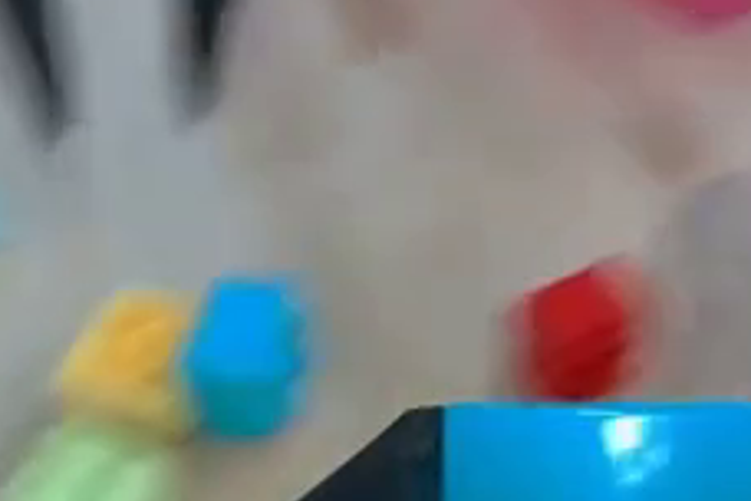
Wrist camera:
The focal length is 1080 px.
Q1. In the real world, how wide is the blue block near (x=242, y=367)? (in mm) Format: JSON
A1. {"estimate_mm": 31}

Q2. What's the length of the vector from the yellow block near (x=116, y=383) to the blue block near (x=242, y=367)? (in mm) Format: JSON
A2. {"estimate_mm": 36}

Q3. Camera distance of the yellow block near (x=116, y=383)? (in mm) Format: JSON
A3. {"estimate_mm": 279}

